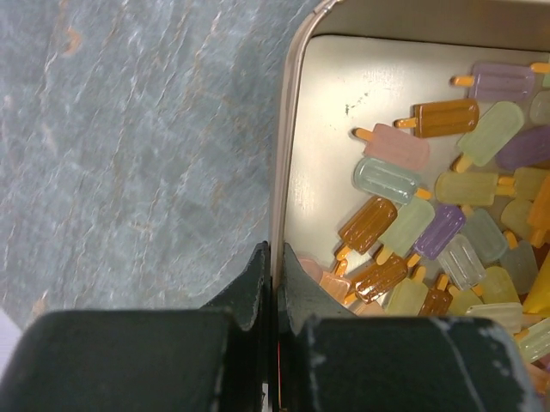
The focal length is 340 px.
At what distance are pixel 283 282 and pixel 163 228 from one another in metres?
0.18

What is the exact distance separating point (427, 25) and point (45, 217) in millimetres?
310

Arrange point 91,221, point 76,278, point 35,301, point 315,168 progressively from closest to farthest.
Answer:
point 315,168, point 91,221, point 76,278, point 35,301

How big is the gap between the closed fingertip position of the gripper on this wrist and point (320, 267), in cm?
3.9

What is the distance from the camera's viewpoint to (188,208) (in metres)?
0.24

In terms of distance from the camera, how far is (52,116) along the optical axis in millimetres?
254

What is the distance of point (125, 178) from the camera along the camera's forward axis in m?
0.25

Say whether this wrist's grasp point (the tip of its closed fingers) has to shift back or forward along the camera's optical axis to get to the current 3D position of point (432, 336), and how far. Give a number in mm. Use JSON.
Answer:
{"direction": "back", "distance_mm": 117}

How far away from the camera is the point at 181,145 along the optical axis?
0.755 ft

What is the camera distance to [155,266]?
26.4cm

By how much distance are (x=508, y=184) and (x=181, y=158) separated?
7.68 inches

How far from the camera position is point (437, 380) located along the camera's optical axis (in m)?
0.03

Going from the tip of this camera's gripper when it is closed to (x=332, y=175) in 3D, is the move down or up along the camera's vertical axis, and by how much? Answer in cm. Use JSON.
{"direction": "up", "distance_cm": 3.4}

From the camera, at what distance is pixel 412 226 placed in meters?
0.17

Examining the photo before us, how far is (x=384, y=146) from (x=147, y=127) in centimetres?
16.2

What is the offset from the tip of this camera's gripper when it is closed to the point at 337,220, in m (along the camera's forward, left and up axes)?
(0.024, -0.031, 0.012)

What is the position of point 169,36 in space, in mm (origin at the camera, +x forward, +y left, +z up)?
(212, 70, 109)

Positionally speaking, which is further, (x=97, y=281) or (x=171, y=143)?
(x=97, y=281)

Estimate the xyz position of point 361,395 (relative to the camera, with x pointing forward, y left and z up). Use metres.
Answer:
(0.029, -0.007, -0.017)

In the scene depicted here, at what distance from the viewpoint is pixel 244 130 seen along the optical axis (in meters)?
0.21

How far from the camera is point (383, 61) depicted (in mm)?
155

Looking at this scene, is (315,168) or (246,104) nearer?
(315,168)

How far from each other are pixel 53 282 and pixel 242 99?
9.64 inches

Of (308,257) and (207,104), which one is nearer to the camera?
(308,257)

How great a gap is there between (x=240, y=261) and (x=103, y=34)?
0.592 feet

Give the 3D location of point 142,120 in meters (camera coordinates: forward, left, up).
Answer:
(0.234, 0.096, 0.060)

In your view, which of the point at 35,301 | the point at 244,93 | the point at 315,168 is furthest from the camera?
the point at 35,301
